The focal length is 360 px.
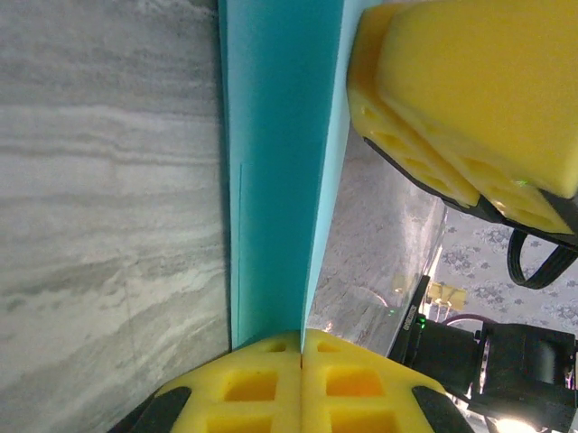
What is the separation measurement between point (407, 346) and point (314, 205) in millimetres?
338

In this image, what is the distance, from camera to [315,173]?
6.6 centimetres

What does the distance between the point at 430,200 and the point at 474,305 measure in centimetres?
40.0

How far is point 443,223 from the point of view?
593 millimetres

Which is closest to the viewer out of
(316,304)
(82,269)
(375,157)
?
(82,269)

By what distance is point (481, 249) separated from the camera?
0.62 meters

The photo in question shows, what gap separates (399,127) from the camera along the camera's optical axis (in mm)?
78

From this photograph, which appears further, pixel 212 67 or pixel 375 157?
pixel 375 157

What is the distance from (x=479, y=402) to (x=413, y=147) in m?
0.34

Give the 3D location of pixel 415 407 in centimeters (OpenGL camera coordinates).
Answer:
(2.0, -3.1, -5.7)

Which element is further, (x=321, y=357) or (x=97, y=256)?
(x=321, y=357)

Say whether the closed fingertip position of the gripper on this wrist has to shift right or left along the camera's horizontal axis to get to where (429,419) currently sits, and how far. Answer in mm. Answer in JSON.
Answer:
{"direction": "right", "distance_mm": 20}

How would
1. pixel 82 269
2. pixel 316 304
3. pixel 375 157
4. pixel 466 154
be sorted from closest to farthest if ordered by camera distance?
pixel 82 269 → pixel 466 154 → pixel 316 304 → pixel 375 157

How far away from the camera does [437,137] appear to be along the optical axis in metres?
0.07

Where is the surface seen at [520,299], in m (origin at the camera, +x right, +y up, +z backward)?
(0.402, -0.145, -0.620)

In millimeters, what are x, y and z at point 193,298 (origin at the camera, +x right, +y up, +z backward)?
(-19, -15, -67)

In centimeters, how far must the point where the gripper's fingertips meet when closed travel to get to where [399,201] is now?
15.5

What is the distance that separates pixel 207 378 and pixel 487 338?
0.36m

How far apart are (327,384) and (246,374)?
0.02 metres

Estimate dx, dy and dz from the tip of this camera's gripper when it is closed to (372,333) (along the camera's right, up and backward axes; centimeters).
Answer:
(5.0, -4.1, -13.6)

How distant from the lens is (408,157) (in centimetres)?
9.5

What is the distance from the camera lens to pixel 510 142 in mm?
58

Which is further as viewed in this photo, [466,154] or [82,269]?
[466,154]

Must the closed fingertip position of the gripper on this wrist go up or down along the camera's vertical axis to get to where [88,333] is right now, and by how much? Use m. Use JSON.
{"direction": "up", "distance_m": 0.019}

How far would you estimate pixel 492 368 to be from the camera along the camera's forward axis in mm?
321

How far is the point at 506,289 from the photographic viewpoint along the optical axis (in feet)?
2.06
